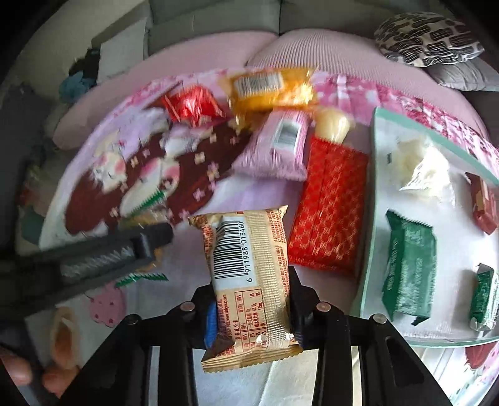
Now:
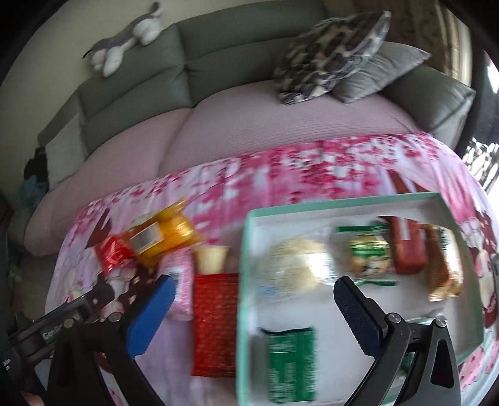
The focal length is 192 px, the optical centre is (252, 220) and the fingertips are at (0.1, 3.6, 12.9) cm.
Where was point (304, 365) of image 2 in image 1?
[431, 266]
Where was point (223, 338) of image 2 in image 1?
[335, 218]
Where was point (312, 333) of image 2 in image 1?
[434, 236]
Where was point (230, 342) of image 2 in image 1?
[343, 225]
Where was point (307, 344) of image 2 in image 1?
[433, 243]
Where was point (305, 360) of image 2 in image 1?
[432, 260]
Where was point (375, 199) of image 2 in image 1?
[467, 156]
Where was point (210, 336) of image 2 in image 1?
[321, 211]
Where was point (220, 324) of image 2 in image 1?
[335, 201]
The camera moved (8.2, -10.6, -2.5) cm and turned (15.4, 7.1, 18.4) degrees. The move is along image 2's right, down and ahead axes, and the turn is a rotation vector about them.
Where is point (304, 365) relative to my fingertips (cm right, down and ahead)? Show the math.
In image 1: (431, 266)
Lens distortion: too large to triangulate
Depth by eye ≈ 12.6 cm
Right of the camera ≈ 4.4 cm
Down from the camera ≈ 12.5 cm
From the fingertips = (right, down, depth) - fingertips = (4.4, 12.5, 12.6) - (0.1, 3.6, 12.9) = (4.3, 8.9, -0.3) cm
Between the fingers? no
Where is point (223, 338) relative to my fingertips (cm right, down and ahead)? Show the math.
In image 1: (335, 218)
Lens distortion: too large to triangulate
Depth by eye ≈ 16.5 cm
Right of the camera ≈ -2.9 cm
Down from the camera ≈ 11.8 cm
From the fingertips = (right, down, depth) - fingertips = (-2.9, 11.8, 16.5) - (0.1, 3.6, 12.9) = (-3.0, 8.2, 3.6) cm
Between the fingers? no
